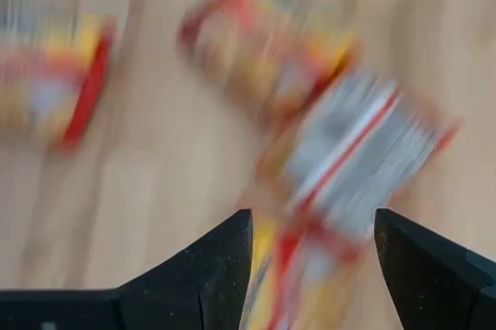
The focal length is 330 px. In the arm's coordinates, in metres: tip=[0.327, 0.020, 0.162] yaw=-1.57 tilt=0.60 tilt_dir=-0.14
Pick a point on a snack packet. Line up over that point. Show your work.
Snack packet: pixel (37, 45)
Where the gripper would land: (280, 233)
Error right in the picture ≈ -0.196 m
Error up in the picture ≈ 0.142 m
Picture right, in the arm's axes = (cos(yaw), sin(yaw)) = (cos(-1.57), sin(-1.57)) = (0.001, -1.000)
Picture up, in the arm's axes = (-sin(yaw), cos(yaw)) = (1.000, 0.001)
Move = error right × picture right + error up × picture up = -0.196 × (0.001, -1.000) + 0.142 × (1.000, 0.001) = (0.142, 0.196) m
Goal = tip + move = (0.327, 0.020) + (0.142, 0.196) = (0.469, 0.216) m
Length of the move = √(0.142² + 0.196²) = 0.242 m
Lined up already (within 0.02 m)? 0.242 ≥ 0.02, so no
